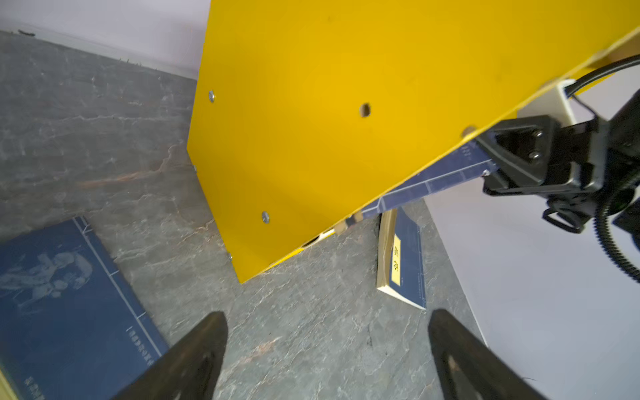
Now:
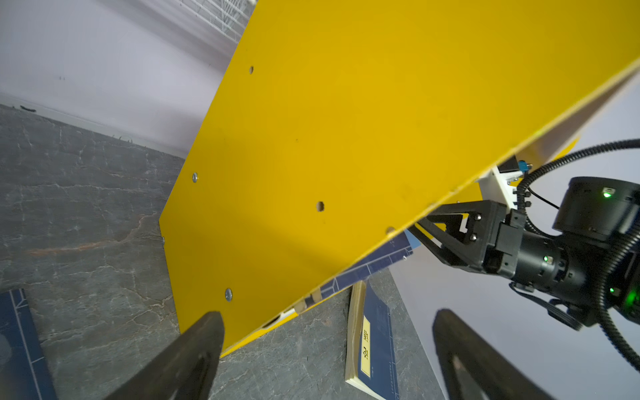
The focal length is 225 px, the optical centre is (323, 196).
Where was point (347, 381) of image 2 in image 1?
[379, 288]
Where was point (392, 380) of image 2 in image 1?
[420, 287]
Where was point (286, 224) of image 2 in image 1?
[321, 139]
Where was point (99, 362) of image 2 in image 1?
[165, 273]
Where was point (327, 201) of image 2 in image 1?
[375, 103]
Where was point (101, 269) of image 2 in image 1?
[145, 197]
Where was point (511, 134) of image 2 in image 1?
moved
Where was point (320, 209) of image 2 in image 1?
[365, 114]
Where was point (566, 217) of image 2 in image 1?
moved
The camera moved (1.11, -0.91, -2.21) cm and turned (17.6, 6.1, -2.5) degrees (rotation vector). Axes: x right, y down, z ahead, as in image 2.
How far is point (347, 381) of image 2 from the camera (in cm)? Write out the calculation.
Same point in image 1: (379, 288)
Lens distortion: small, but non-square pixels can throw off triangulation
Depth by eye ~ 38.4 cm
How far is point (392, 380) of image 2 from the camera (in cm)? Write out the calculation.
Same point in image 1: (420, 287)
Lens distortion: small, but non-square pixels can throw off triangulation
Depth by eye ~ 43.9 cm
